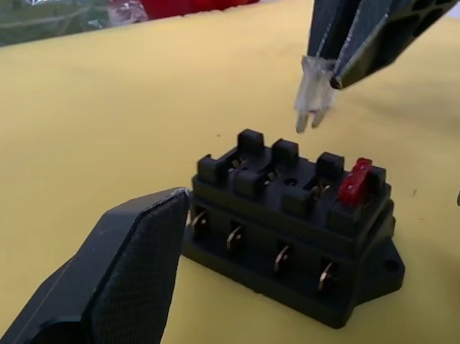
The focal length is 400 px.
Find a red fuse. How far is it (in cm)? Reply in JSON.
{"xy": [355, 180], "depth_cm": 11.8}
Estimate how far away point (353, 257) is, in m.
0.116
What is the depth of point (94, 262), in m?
0.063
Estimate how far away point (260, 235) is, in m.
0.131
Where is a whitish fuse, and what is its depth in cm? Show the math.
Pixel: (312, 94)
Endpoints: (298, 93), (334, 99)
Span in the image = √((334 − 298)² + (99 − 93)²) = 36 px
Real span ≈ 1.1 cm
Distance from the camera = focal length × real span ÷ span in the image = 400 × 1.1 ÷ 36 = 12.2 cm
